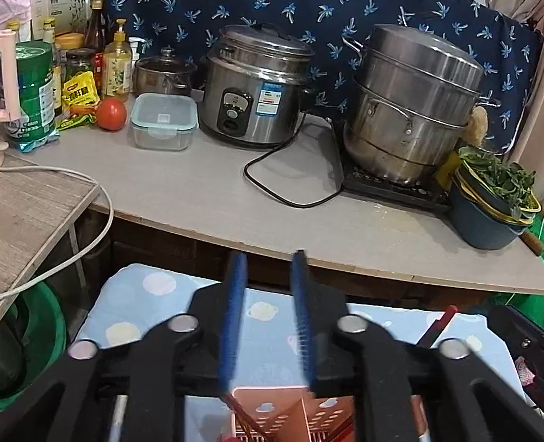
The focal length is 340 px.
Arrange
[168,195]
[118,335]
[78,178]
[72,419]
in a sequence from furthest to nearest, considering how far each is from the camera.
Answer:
1. [168,195]
2. [78,178]
3. [118,335]
4. [72,419]

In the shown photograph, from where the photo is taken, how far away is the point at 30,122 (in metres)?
0.52

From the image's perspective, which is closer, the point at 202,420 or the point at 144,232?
the point at 202,420

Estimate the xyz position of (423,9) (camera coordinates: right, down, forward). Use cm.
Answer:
(44.6, -59.2, 74.9)

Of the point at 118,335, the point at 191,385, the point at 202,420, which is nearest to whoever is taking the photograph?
the point at 191,385

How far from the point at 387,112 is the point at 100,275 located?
74.0cm

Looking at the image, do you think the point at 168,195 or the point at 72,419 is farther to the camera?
the point at 168,195

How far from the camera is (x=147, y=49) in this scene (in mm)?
936

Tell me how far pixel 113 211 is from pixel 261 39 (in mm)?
456

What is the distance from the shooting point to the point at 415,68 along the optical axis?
1.791 feet

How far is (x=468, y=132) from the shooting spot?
73.1cm

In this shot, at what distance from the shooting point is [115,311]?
411 millimetres

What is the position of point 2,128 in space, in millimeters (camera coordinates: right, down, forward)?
(-493, -147, 446)

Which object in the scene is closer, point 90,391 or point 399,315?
point 90,391

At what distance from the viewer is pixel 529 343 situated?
0.471 feet

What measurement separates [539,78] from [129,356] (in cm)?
118.2

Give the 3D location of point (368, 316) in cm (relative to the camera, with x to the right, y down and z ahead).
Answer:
(14.9, 15.3, 49.9)

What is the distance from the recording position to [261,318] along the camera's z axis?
46.4cm

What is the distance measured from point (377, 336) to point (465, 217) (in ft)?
2.31

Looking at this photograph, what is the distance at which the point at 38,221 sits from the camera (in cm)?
39.9

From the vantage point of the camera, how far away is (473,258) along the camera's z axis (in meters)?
0.63

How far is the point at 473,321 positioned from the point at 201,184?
1.898 ft

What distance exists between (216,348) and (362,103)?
678 millimetres
